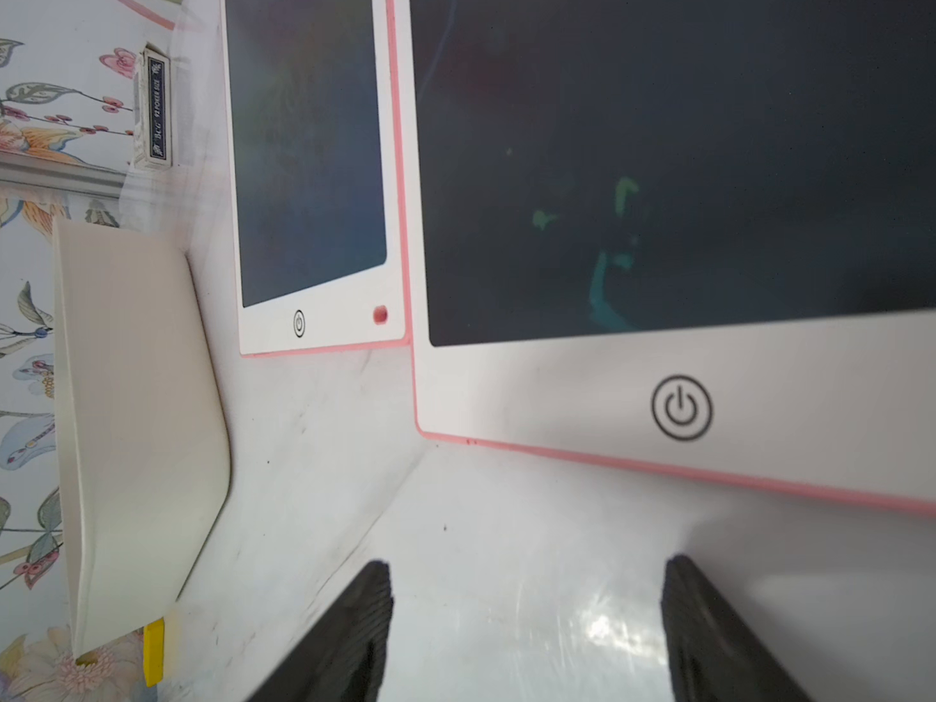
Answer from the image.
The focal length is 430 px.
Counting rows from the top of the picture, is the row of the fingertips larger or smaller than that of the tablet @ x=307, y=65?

Larger

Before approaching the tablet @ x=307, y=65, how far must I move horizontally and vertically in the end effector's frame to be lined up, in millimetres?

Left 102 millimetres, up 109 millimetres

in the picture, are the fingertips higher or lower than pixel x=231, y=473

Lower

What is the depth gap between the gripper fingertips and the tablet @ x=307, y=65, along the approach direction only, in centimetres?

16.7 centimetres

